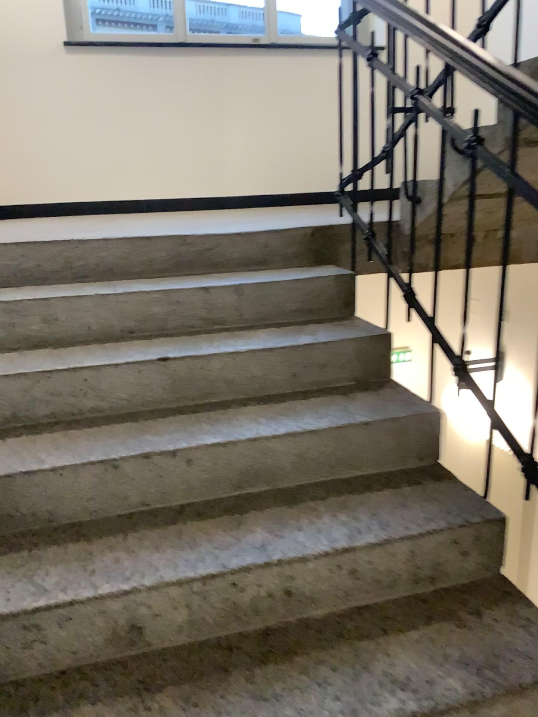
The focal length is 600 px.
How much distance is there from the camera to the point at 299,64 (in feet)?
14.1

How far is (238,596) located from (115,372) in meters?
0.73

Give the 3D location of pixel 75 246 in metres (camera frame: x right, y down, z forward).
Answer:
(-0.70, -0.38, 2.17)

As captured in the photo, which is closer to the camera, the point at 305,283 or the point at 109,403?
the point at 109,403

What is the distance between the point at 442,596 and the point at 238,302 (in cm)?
110

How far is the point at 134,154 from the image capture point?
4.18 metres

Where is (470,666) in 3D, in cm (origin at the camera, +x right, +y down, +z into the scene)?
(39, 60, 113)

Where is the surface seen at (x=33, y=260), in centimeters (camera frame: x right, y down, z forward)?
(-83, -32, 213)

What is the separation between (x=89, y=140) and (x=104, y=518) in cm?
332

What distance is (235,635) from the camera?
4.08 feet

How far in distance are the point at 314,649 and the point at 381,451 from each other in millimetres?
567

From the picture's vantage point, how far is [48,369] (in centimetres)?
166

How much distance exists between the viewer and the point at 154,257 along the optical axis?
2186 millimetres

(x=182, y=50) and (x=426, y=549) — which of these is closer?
(x=426, y=549)

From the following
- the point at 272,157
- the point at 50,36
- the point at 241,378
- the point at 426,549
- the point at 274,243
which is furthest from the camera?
the point at 272,157

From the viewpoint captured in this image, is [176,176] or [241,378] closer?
[241,378]

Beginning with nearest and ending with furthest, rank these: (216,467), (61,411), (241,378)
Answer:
(216,467), (61,411), (241,378)

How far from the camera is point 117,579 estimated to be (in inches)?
47.5

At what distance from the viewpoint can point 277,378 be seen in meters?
1.80

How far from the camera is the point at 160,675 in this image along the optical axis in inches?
44.9

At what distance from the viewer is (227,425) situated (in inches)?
61.9

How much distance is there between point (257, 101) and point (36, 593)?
12.7 feet

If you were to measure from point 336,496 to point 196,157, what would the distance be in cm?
335
